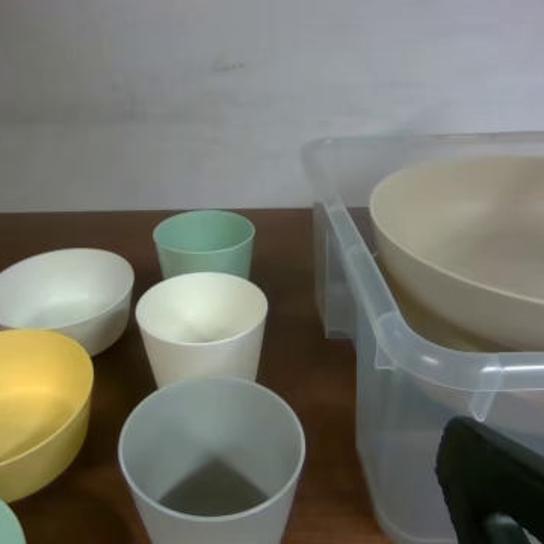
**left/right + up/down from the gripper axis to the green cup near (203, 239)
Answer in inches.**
0.3 in left, then 3.3 in down

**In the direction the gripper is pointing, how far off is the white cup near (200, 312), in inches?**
8.5 in

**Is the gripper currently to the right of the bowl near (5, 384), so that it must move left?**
Yes

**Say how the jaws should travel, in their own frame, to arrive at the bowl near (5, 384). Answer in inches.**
5.7 in left, then 5.9 in down, then 8.0 in forward

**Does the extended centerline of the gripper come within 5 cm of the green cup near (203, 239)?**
No

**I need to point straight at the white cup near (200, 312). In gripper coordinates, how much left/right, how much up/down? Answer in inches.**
0.3 in left, then 3.8 in down

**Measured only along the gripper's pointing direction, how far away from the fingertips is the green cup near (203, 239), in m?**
0.310 m

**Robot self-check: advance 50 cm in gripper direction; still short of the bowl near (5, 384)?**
No

